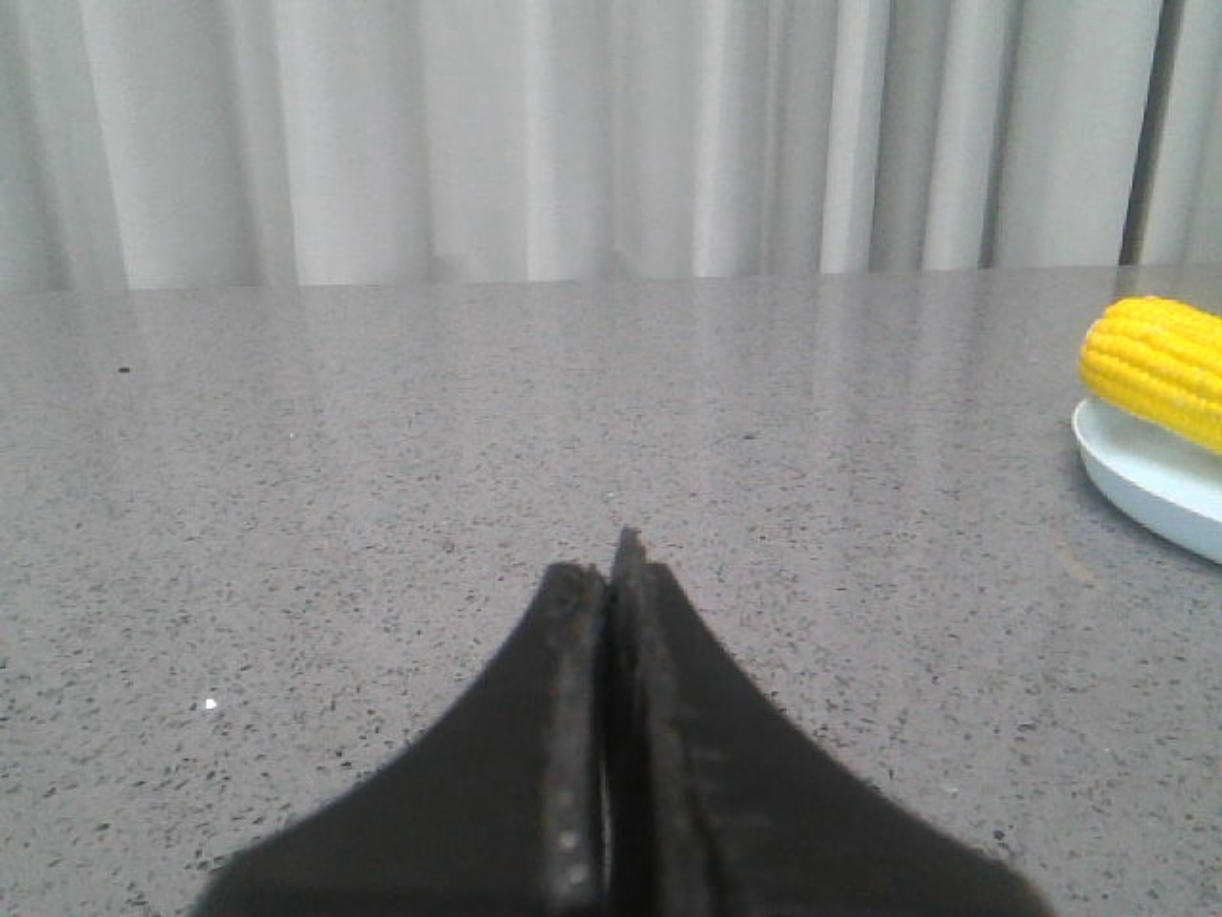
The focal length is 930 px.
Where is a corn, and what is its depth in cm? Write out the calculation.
Position in the image: (1152, 354)
Opposite edges: (1143, 419), (1187, 306)
Apparent span = sqrt((1187 - 1143)^2 + (419 - 306)^2) = 121 px
Physical span ≈ 4.8 cm
Depth = focal length * physical span / apparent span = 930 * 4.8 / 121 = 36.9 cm
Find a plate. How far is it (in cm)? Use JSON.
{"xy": [1135, 457], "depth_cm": 39.2}
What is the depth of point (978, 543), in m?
0.333
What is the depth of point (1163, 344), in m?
0.372
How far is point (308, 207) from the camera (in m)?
0.720
